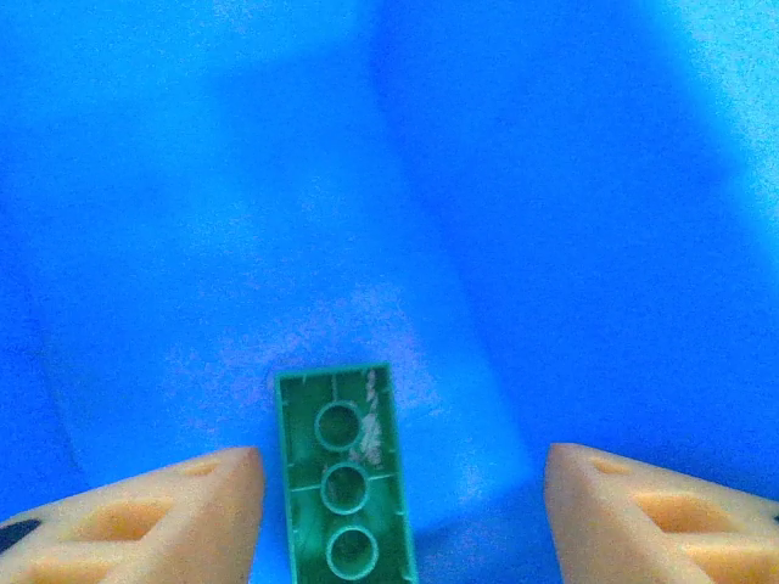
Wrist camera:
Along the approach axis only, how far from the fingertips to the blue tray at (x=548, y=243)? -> About 30 mm along the axis.
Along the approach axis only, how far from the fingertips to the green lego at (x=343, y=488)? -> About 22 mm along the axis.
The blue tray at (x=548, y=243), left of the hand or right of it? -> I'm going with right.
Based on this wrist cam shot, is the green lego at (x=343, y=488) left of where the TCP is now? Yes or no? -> yes
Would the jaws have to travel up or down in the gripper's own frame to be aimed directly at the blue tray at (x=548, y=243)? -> In the gripper's frame, the vertical direction toward the blue tray at (x=548, y=243) is up.
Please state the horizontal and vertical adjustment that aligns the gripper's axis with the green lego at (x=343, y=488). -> It's 15 mm left and 29 mm down in the gripper's frame.
